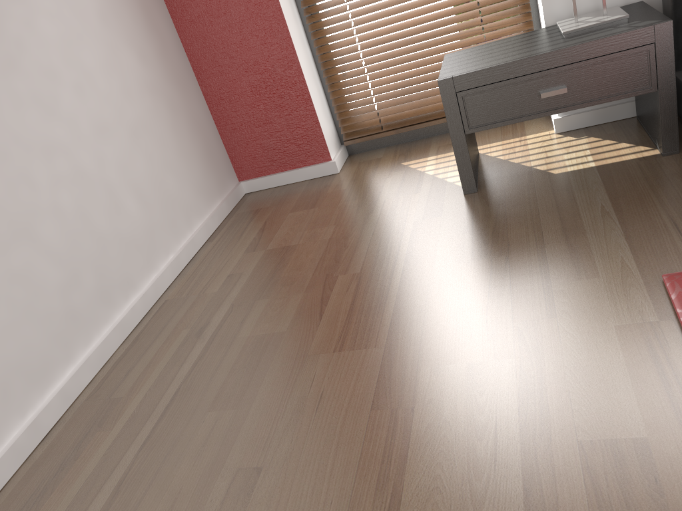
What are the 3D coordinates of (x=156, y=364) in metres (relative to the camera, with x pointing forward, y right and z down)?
(1.76, -0.55, 0.32)

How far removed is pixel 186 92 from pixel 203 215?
0.55 meters

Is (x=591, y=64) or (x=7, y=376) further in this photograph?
(x=591, y=64)

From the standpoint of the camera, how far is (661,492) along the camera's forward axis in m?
0.94

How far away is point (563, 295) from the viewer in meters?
1.45

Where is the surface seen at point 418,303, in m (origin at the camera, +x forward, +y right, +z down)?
(1.62, 0.21, 0.13)

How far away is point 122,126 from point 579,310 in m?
1.67

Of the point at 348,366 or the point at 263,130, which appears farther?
the point at 263,130

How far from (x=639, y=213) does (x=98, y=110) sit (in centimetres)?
177

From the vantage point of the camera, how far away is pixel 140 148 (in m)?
2.24

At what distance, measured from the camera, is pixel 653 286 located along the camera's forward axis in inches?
54.3

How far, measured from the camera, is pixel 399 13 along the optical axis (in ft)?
8.56

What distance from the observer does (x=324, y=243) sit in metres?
2.15

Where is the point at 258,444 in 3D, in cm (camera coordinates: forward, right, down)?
(132, -18, 42)

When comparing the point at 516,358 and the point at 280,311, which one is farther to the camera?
the point at 280,311

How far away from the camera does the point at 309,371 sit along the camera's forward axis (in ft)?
4.92

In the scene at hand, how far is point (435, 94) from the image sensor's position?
2686 millimetres

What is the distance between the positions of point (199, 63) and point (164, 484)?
6.41 feet

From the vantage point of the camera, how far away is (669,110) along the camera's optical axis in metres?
1.85

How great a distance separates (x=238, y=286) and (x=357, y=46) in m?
1.29

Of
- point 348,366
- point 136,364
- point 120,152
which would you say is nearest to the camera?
point 348,366

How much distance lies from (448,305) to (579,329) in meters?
0.35

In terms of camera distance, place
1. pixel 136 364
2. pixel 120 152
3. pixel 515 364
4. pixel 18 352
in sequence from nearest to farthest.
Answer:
pixel 515 364 < pixel 18 352 < pixel 136 364 < pixel 120 152
